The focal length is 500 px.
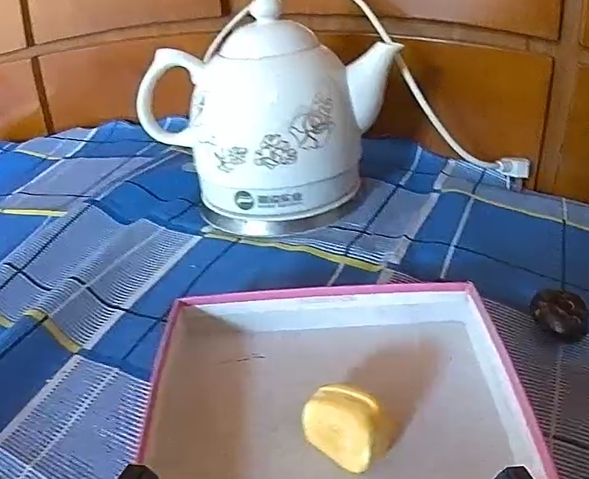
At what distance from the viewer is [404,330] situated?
30.9 cm

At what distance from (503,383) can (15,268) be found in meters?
0.393

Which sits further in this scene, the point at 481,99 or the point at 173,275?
the point at 481,99

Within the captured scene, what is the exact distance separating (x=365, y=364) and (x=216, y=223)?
0.714 feet

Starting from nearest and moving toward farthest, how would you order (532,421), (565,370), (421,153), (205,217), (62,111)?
1. (532,421)
2. (565,370)
3. (205,217)
4. (421,153)
5. (62,111)

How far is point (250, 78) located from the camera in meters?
0.386

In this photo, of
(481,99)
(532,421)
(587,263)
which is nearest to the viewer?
(532,421)

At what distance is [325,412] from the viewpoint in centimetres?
23.4

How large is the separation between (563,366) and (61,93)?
79.9cm

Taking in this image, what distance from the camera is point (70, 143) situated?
71.6 centimetres

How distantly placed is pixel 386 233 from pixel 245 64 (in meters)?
0.182

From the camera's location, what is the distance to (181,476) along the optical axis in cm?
22.7

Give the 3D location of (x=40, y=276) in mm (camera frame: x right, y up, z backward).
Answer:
(-219, -23, -394)

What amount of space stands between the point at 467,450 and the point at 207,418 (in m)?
0.142

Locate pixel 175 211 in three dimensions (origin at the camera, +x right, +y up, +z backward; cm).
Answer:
(-11.4, 2.9, -47.7)

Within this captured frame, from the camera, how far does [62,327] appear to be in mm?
332

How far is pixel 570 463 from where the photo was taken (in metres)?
0.220

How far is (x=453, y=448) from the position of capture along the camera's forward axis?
232 mm

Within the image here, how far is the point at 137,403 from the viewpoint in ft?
0.907

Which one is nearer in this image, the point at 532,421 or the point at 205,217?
the point at 532,421

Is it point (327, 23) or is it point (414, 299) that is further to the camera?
point (327, 23)

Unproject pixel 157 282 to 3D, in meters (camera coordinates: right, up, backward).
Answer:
(-0.107, -0.032, -0.383)

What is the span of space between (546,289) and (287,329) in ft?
0.595
